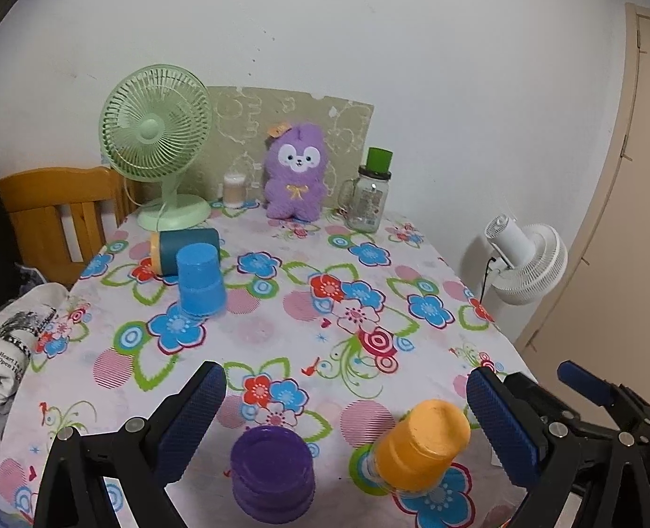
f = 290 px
deeper of the white fan seen at (526, 263) and the purple cup seen at (272, 475): white fan
distance from camera to the blue cup seen at (200, 280) (metres): 0.324
the green fan seen at (157, 141) distance to camera (metres): 0.398
camera range to the orange cup seen at (420, 454) (metres): 0.167
